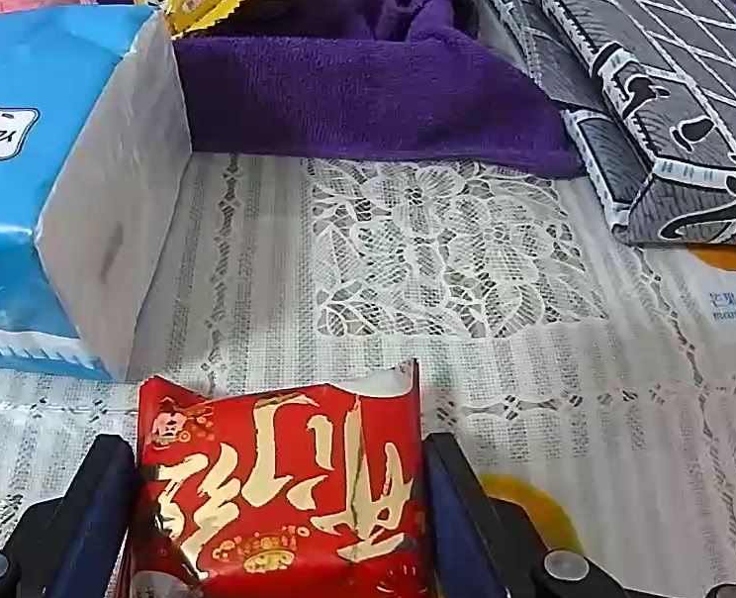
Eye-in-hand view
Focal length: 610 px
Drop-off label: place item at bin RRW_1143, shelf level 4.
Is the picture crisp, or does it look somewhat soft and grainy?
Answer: It looks somewhat soft and grainy.
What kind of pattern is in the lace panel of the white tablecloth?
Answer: The lace panel has a pattern of flowers and leaves.
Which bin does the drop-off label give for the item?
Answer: Bin RRW_1143
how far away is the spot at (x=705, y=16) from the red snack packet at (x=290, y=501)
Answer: Looks like 30.0 cm.
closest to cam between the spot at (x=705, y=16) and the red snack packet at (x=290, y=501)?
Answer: It looks like the red snack packet is nearer.
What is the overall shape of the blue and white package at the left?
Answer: It is a roughly rectangular block.
